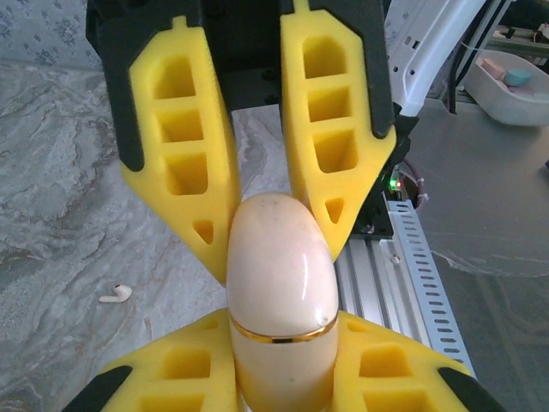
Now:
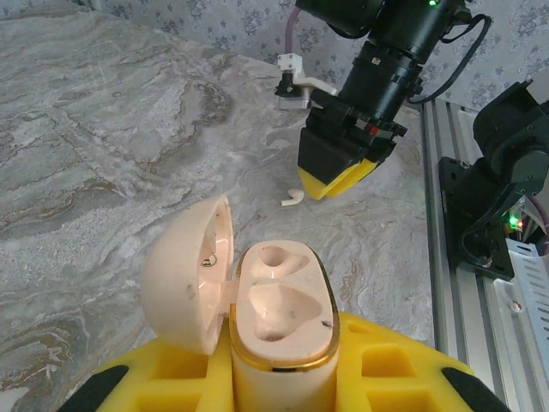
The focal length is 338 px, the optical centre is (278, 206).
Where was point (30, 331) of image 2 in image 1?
out of view
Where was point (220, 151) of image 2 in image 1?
[125, 188]
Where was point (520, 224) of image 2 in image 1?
[398, 184]
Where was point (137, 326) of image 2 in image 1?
[84, 374]
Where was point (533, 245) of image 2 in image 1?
[409, 201]
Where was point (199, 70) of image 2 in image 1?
[86, 105]
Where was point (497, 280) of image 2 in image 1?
[382, 240]
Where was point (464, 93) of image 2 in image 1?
hidden
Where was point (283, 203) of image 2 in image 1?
hidden
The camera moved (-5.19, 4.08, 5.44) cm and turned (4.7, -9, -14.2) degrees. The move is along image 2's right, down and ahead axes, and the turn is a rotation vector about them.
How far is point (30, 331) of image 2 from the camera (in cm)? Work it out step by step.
Same point in image 1: out of view, so can't triangulate
Depth ≈ 24.1 cm
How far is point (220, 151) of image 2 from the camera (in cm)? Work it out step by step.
Same point in image 1: (125, 188)
Lens distortion: small
Without the rotation = (125, 188) rotated by (-4.7, 9, 14.2) degrees = (190, 187)
Disparity in y = 187 − 151 = 36 px
Pixels from centre = 187 − 206 = -19 px
Depth = (focal length × move down − pixels from centre × move ahead) / disparity = (338 × 4.08 − (-19) × 5.44) / 36 = (1379.04 − (-103.36)) / 36 = 1482.4 / 36 = 41.2 cm
